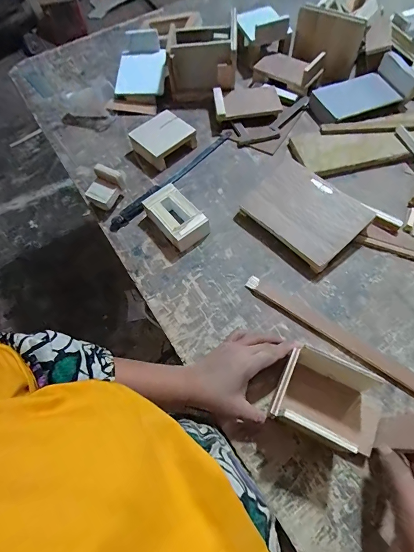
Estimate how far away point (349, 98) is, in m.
0.637
